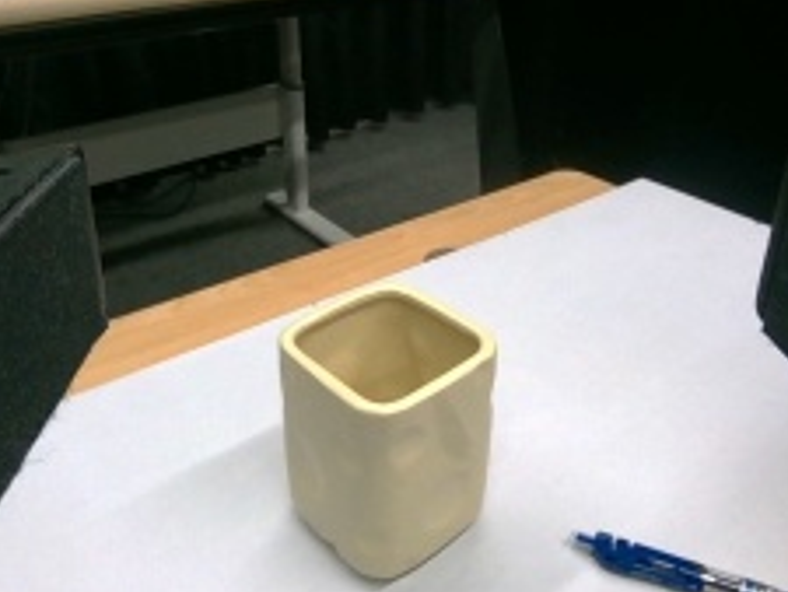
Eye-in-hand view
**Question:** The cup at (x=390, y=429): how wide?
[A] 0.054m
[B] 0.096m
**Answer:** [B]

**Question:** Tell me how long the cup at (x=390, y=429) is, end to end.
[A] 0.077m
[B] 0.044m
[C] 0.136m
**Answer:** [C]

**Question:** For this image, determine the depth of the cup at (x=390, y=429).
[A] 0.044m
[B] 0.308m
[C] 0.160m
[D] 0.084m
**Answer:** [B]

